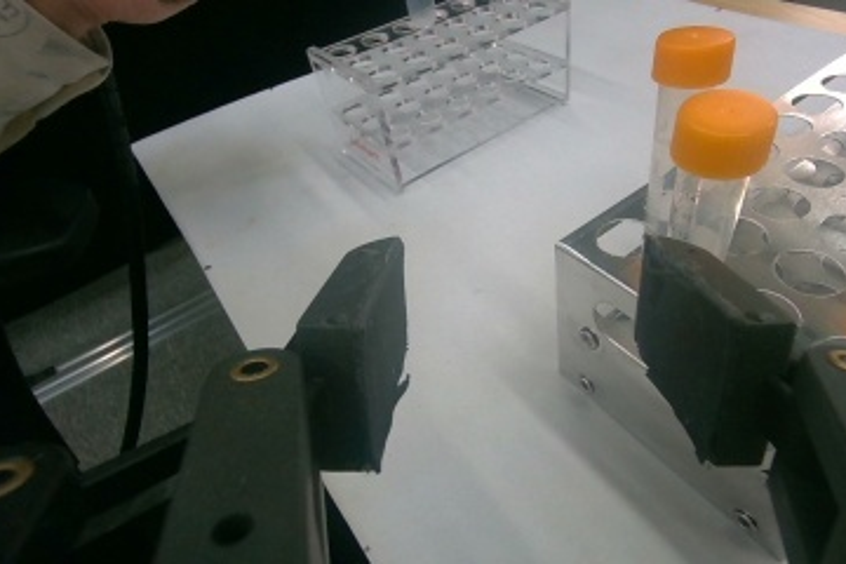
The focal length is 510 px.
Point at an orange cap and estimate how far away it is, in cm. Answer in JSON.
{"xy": [696, 50], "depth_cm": 13.5}
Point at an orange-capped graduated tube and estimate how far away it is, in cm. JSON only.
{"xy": [727, 118], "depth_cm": 10.9}
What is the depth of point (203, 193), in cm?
35.2
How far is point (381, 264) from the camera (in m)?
0.092
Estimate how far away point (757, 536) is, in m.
0.163
